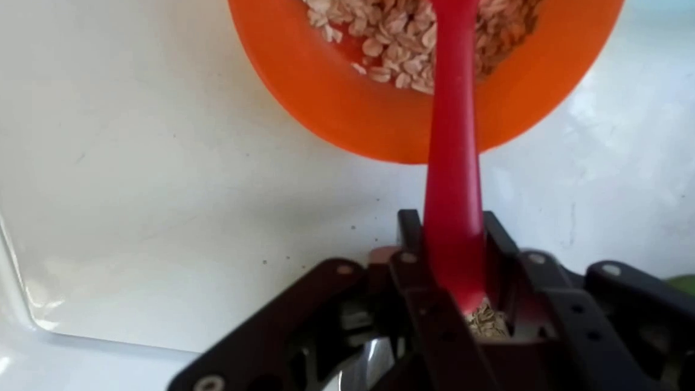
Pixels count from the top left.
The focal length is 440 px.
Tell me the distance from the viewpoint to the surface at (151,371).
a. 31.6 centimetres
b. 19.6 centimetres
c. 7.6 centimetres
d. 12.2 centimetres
a
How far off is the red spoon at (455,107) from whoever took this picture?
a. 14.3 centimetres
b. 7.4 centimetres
a
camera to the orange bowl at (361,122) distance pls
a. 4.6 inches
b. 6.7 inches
b
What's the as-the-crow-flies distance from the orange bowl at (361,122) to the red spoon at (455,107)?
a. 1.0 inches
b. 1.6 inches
b
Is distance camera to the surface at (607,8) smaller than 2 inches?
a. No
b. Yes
a
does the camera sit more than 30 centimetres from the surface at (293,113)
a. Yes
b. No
b
